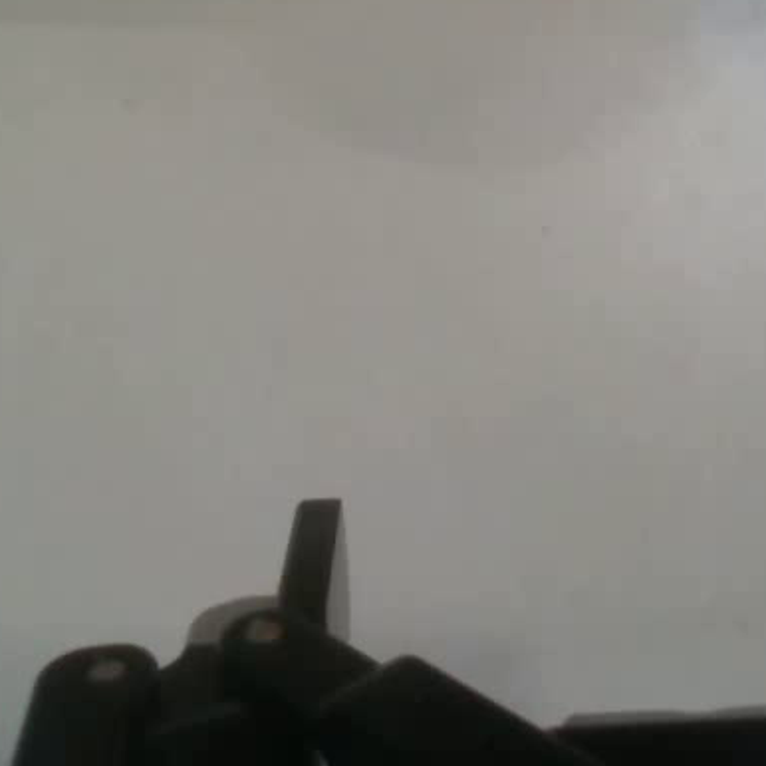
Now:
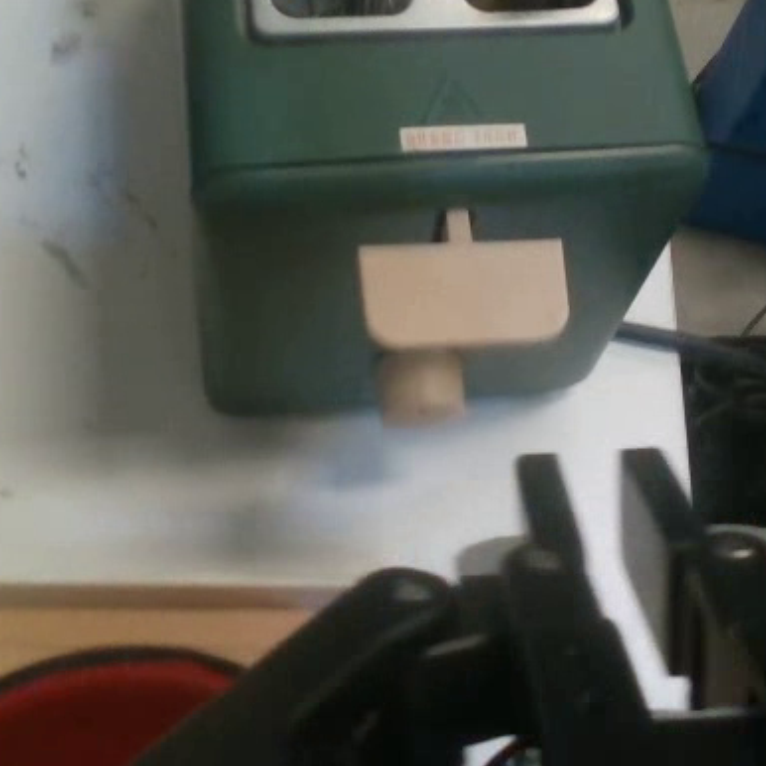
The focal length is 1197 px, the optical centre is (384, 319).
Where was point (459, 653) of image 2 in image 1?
moved
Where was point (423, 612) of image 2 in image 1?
moved
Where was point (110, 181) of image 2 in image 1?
out of view
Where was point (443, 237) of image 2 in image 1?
out of view
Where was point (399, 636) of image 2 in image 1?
moved
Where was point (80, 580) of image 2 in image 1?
out of view
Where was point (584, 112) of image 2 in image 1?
out of view
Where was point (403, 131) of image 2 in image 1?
out of view
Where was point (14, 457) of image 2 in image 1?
out of view
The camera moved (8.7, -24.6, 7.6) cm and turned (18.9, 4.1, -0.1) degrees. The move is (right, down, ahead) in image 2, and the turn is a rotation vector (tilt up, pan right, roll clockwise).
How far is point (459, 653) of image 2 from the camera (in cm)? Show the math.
Match in image 1: it moved, so can't triangulate
Depth: about 13.0 cm
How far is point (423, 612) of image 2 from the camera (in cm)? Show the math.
Match in image 1: it moved, so can't triangulate
Depth: about 13.1 cm
